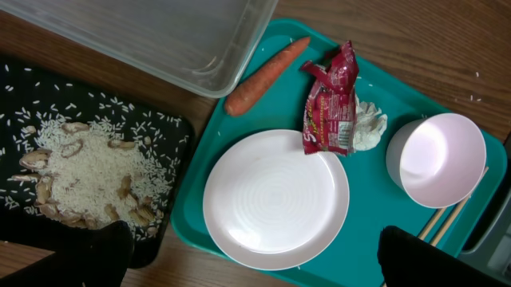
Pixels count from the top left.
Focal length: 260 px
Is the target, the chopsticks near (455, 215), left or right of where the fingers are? Right
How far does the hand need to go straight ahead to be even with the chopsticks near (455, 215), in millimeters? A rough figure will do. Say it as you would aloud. Two hundred twenty-eight millimetres
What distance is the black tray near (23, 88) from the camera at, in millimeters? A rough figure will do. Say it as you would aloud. Two hundred eighty-four millimetres
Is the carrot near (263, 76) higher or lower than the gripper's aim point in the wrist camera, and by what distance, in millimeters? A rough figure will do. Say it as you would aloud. Twelve millimetres up
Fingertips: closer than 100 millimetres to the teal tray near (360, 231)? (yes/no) No
